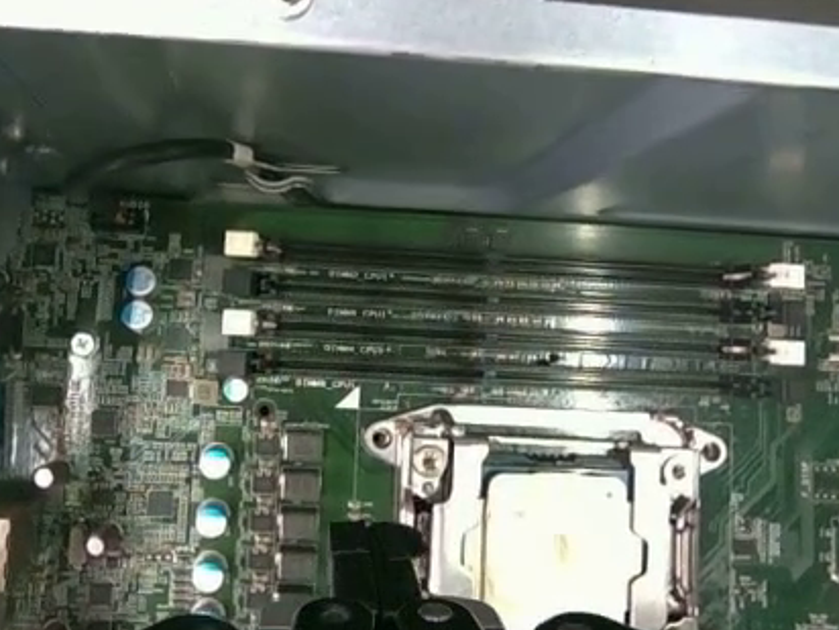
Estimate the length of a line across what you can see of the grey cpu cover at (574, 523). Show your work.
Actual size ≈ 8.1 cm
Edge pixels: (403, 517), (698, 528)
Size in the image = sqrt((698 - 403)^2 + (528 - 517)^2) = 295 px
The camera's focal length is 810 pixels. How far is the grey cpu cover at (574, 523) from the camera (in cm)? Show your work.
Depth = focal length * actual size / size in the image = 810 * 8.1 / 295 = 22.2 cm
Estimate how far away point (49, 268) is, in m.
0.22
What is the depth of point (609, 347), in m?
0.23
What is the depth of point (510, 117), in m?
0.14
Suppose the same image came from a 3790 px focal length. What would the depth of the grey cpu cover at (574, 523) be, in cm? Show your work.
Depth = focal length * actual size / size in the image = 3790 * 8.1 / 295 = 104.1 cm
